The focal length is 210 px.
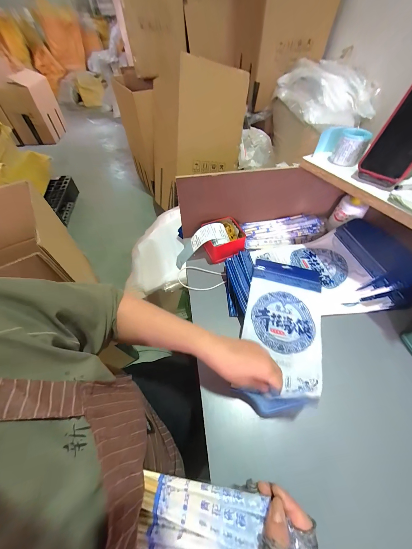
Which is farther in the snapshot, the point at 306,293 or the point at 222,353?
the point at 306,293

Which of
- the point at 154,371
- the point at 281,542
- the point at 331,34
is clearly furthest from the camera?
the point at 331,34

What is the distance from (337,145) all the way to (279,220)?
20.5 centimetres

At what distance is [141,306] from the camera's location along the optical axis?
1.153ft

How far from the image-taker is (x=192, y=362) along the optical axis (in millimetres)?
520

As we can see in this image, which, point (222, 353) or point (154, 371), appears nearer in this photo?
point (222, 353)

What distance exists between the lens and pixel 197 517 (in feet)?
0.76

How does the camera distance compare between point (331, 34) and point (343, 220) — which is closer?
point (343, 220)

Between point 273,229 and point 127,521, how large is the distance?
59.6 cm

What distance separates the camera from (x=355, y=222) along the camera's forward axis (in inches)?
20.82

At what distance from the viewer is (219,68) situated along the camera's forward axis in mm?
894

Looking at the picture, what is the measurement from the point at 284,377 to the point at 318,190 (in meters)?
0.48

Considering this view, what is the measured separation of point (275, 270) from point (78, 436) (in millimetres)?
426

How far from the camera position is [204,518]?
22.8cm

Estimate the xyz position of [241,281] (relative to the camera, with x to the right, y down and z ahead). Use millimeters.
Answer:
(82, 15, 479)

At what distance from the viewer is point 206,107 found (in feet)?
3.66

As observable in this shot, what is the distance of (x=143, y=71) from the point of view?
1401mm

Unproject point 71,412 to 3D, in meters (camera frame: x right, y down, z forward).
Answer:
(-0.125, 0.128, 0.194)

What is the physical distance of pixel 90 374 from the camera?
236 mm

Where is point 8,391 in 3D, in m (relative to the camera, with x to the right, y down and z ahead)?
(-0.155, 0.092, 0.163)

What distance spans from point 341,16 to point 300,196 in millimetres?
1108

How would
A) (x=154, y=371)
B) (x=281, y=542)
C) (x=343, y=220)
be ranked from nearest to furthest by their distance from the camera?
(x=281, y=542) → (x=154, y=371) → (x=343, y=220)

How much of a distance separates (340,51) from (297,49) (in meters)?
0.21
